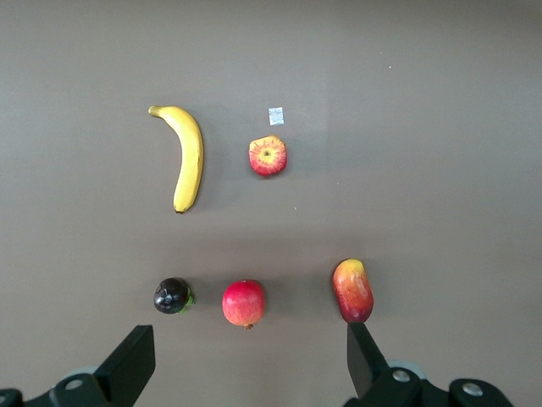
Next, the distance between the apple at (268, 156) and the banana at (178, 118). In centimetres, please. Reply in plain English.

Around 17 cm, point to point.

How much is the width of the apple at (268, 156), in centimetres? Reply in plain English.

Something like 6 cm.

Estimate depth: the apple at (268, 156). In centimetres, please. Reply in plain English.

54 cm or so.

